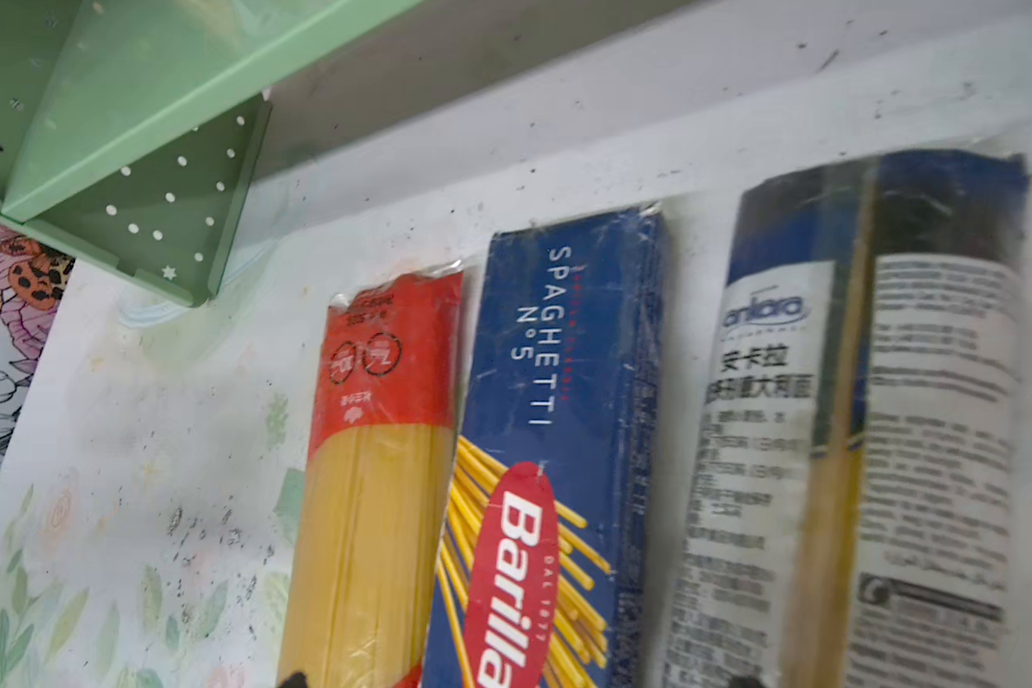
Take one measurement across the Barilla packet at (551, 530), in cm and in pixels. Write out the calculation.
Real span ≈ 7.2 cm
Endpoints: (445, 520), (644, 539)
Span in the image = √((644 - 445)² + (539 - 520)²) = 200 px
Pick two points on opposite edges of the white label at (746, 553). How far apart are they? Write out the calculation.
Real span ≈ 3.0 cm
Endpoints: (684, 542), (792, 561)
Span in the image = √((792 - 684)² + (561 - 542)²) = 110 px
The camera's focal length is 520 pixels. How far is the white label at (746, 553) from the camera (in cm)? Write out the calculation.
Distance = focal length · real span / span in the image = 520 · 3.0 / 110 = 14.2 cm
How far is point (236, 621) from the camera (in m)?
0.290
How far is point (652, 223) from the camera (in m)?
0.191
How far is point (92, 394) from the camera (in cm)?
46.8
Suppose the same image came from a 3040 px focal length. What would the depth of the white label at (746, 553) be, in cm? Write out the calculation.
Distance = focal length · real span / span in the image = 3040 · 3.0 / 110 = 82.9 cm
